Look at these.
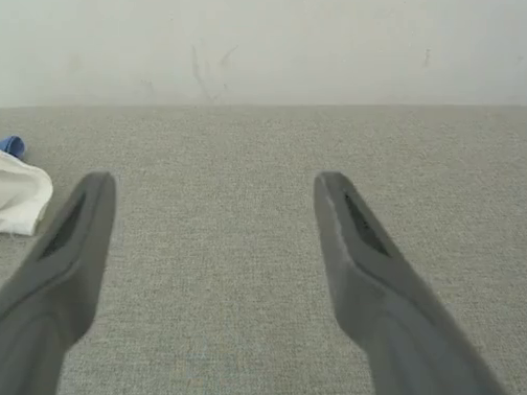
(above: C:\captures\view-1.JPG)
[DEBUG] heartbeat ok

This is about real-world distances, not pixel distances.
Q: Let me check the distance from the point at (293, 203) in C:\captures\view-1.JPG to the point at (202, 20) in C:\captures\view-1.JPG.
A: About 0.307 metres
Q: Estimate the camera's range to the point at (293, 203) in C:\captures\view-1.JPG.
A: About 0.344 metres
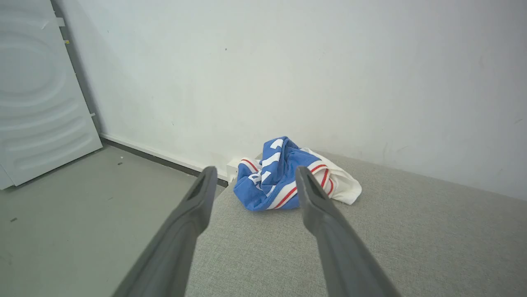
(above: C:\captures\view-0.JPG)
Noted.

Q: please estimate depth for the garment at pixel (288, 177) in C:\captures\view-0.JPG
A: About 0.332 metres
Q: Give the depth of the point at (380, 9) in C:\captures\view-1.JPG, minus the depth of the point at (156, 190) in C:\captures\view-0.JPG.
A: -0.424 metres
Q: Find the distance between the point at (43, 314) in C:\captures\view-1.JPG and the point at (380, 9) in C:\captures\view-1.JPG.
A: About 0.554 metres
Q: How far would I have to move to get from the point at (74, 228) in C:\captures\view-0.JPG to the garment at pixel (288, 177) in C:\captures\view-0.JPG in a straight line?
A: About 0.928 metres
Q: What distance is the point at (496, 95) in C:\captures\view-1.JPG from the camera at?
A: About 0.631 metres
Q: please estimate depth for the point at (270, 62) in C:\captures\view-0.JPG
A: About 0.615 metres
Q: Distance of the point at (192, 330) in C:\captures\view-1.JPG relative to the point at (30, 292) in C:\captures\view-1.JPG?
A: About 0.200 metres
